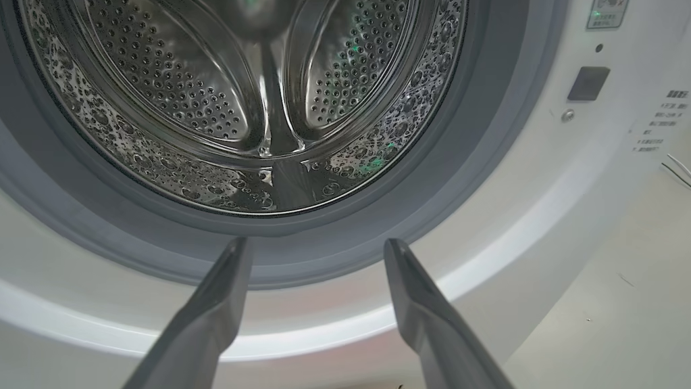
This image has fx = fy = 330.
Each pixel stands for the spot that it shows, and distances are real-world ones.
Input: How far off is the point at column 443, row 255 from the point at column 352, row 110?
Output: 35.1 centimeters.
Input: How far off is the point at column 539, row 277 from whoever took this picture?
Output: 30.6 centimeters.
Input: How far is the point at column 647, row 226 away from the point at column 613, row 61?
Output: 90.8 centimeters.
